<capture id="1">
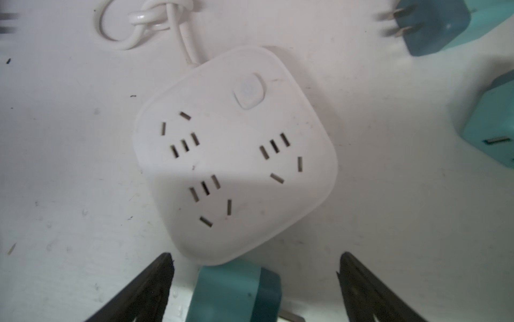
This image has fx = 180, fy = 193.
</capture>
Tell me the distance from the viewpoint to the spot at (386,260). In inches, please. 4.3 inches
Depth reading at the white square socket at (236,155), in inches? 3.8 inches
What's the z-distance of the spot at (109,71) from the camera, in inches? 5.6 inches
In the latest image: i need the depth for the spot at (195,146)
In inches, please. 3.9 inches
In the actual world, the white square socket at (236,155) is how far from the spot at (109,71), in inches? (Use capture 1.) 5.2 inches
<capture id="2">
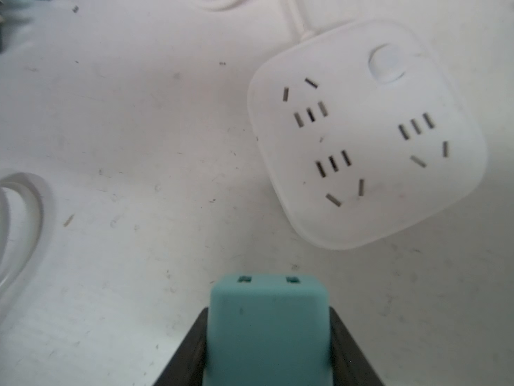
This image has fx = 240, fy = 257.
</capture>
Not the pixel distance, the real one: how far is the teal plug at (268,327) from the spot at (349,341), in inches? 1.0 inches
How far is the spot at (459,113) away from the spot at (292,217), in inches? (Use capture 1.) 5.3 inches
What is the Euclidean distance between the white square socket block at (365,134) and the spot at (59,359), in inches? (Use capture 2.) 7.7 inches
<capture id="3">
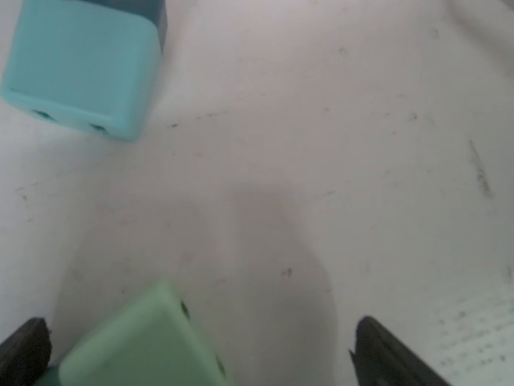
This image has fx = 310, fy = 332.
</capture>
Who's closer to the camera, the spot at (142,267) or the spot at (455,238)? the spot at (142,267)
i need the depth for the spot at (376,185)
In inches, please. 5.0 inches
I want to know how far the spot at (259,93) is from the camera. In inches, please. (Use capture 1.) 3.9 inches
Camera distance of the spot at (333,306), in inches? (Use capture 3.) 4.7 inches
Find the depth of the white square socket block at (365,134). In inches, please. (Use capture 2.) 4.2 inches
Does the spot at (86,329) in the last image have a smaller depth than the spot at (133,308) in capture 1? no
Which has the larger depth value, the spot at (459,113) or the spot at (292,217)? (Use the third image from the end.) the spot at (459,113)
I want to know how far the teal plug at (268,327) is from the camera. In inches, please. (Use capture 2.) 3.0 inches
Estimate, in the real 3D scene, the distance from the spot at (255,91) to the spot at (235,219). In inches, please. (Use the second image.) 2.6 inches
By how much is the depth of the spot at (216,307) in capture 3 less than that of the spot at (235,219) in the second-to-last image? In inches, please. 1.1 inches
